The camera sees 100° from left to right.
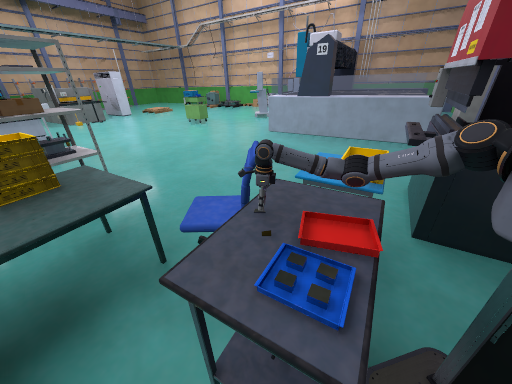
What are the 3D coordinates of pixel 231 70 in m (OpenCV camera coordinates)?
(-1.487, -7.375, 12.960)

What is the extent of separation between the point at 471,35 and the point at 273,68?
11.48 m

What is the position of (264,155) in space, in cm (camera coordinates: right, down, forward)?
(3.0, -12.8, 75.0)

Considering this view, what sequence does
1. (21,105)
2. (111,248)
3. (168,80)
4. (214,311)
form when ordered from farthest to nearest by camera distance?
(168,80)
(21,105)
(111,248)
(214,311)

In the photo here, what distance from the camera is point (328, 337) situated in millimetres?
465

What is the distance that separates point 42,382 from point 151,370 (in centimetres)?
57.1

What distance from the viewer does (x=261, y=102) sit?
875.2cm

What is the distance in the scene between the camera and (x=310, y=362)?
0.42 metres

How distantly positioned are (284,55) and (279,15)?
165.8 centimetres

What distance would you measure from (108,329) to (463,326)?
225.0 centimetres

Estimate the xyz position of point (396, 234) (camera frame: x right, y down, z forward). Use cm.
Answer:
(139.2, 42.1, 211.5)

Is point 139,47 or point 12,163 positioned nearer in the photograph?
point 12,163

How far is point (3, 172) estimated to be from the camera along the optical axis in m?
1.33

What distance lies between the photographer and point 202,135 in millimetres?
6252

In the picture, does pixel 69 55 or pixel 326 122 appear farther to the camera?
pixel 69 55

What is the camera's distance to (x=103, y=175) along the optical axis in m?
1.76

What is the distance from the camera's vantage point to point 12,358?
125.2 centimetres

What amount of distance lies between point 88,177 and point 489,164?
2.27 metres

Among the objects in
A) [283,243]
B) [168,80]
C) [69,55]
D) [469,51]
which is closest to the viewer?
[283,243]

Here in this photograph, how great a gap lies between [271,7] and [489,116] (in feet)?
38.78

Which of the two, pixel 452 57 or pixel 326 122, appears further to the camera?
pixel 326 122

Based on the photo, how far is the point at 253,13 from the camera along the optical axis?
34.082 feet

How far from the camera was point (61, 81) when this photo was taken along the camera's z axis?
39.190ft
